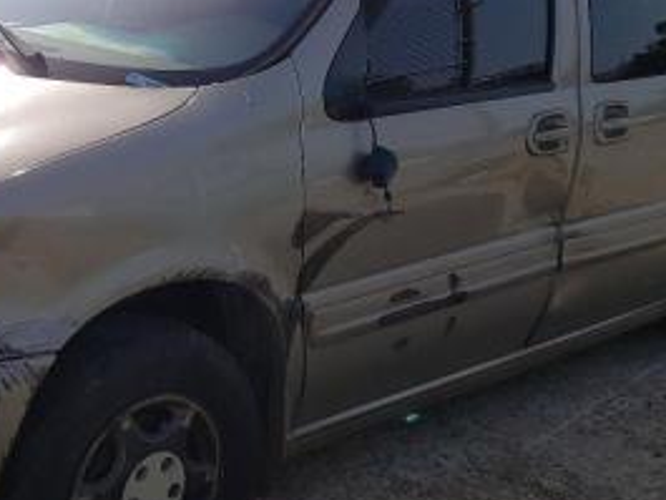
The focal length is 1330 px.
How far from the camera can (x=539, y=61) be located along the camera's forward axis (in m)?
4.09

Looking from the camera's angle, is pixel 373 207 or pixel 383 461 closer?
pixel 373 207

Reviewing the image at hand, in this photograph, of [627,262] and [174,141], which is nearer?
[174,141]

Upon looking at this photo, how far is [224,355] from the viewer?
10.5 feet

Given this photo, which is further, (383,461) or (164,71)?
(383,461)

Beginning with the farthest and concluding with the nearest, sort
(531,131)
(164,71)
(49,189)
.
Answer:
(531,131)
(164,71)
(49,189)

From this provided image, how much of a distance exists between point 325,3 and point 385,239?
641 mm

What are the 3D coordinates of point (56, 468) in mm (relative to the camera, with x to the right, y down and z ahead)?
(-597, 473, 2827)

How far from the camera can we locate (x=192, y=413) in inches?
124

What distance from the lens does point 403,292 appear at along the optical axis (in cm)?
367

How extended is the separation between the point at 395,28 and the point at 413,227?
0.53m

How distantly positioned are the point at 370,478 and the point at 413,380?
1.30 feet

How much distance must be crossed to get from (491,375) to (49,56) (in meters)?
1.78

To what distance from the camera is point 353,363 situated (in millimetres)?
3596

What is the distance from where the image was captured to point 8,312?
8.77 ft

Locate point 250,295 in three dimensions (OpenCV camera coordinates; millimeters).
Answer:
(-203, 110, 3227)

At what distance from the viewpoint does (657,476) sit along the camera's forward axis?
4390 mm

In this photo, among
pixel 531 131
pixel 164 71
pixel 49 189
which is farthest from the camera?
pixel 531 131

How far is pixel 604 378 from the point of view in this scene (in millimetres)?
5227

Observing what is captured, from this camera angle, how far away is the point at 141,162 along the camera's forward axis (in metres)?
2.93

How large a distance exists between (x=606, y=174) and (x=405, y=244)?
1060mm

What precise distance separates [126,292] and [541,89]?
1.71 meters

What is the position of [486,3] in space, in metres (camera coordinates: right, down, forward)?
(0.44, -0.71, 3.91)
